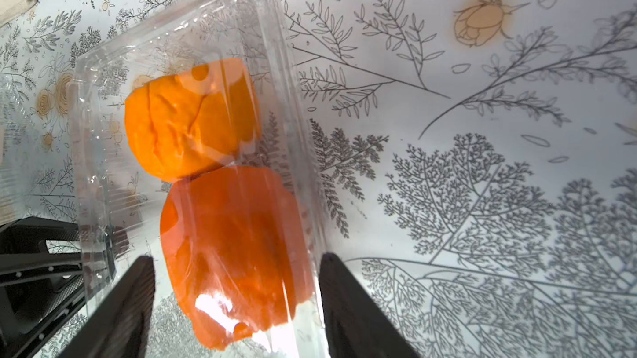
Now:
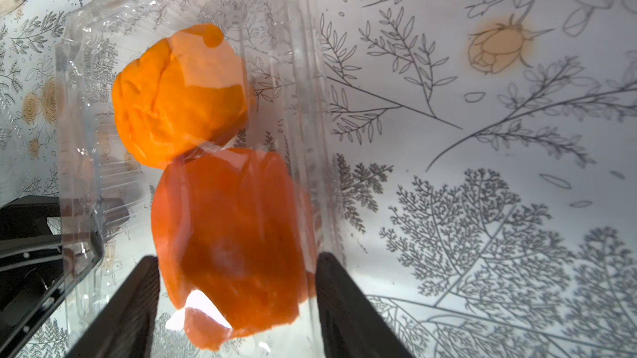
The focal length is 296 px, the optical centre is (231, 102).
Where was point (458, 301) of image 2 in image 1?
[451, 256]
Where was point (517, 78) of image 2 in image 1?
[498, 49]
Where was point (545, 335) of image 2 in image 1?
[530, 282]
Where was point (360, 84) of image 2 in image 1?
[357, 62]
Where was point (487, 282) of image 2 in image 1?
[476, 237]
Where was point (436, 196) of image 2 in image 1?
[429, 161]
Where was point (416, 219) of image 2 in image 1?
[411, 183]
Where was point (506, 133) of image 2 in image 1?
[490, 99]
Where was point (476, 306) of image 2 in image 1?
[467, 260]
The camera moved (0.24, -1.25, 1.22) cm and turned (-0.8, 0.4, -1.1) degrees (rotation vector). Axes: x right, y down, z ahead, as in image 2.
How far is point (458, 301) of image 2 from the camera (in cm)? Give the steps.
Same point in image 1: (451, 256)
Lens distortion: small, but non-square pixels can throw off triangulation
Depth by eye ≈ 12.5 cm
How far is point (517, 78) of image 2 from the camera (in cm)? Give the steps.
Same point in image 1: (498, 49)
Lens distortion: small
With the camera's turn undone = (498, 49) rotated by (0.8, -0.4, 1.1) degrees = (496, 50)
Disparity in y = 50 − 78 = -28 px
Pixels from centre = 50 − 102 = -52 px
Depth = (focal length × move down − pixels from centre × move ahead) ÷ disparity = (296 × (-1.25) − (-52) × 1.22) ÷ (-28) = (-370 − (-63.44)) ÷ (-28) = -306.56 ÷ (-28) = 10.9 cm
